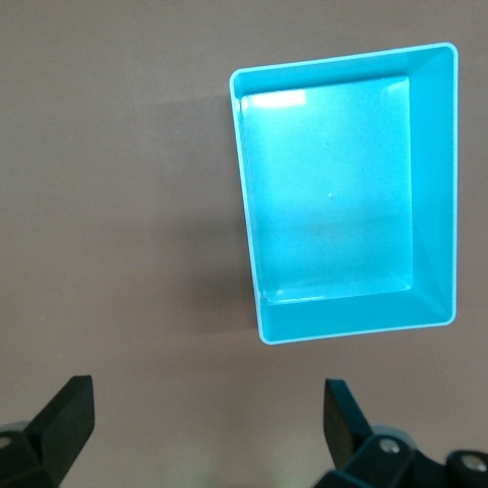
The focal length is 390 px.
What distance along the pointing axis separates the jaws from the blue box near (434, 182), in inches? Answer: 12.4 inches from the fingertips.
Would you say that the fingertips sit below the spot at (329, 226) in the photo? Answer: Yes.
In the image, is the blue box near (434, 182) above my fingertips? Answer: Yes.
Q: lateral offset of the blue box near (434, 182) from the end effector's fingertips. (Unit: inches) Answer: Close to 9.8 inches right.
